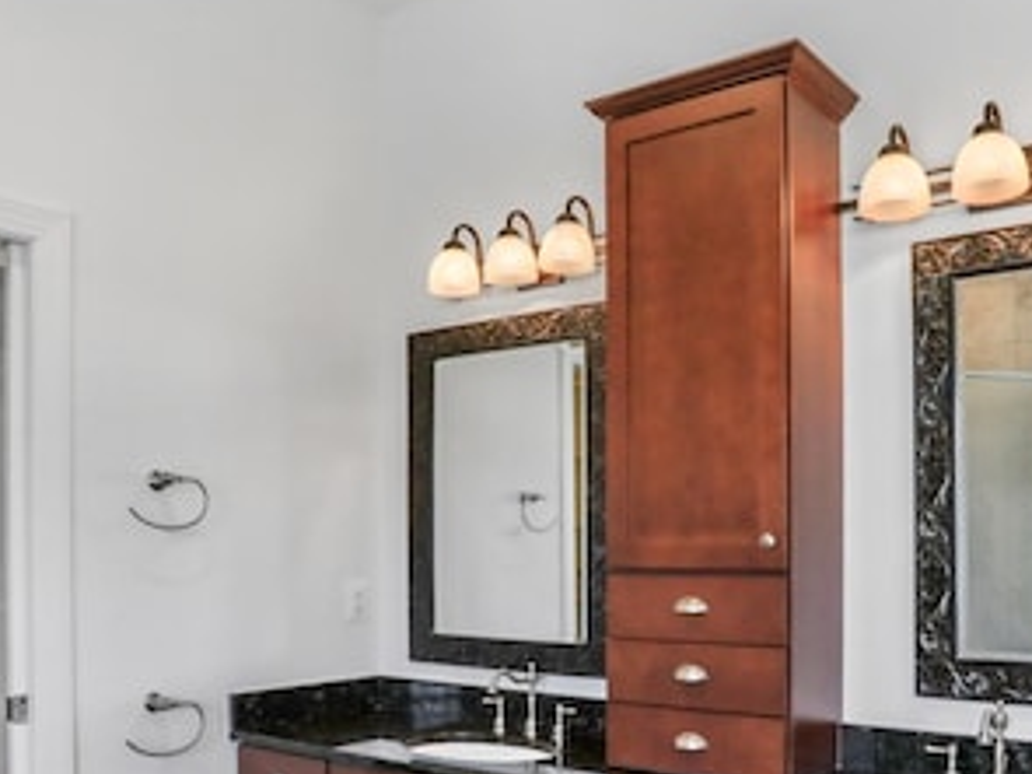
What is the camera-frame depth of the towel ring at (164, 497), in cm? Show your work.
Edges: (127, 506), (211, 506)
Actual span parallel to the image plane ≈ 22.0 cm
Apparent span = 211 - 127 = 84 px
Focal length ≈ 1050 px
Depth = focal length · actual span / apparent span = 1050 · 22.0 / 84 = 275.0 cm
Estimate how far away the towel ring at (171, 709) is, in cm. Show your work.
Edges: (123, 740), (204, 740)
Actual span parallel to the image plane ≈ 21.1 cm
Apparent span = 204 - 123 = 81 px
Depth = focal length · actual span / apparent span = 1050 · 21.1 / 81 = 273.5 cm
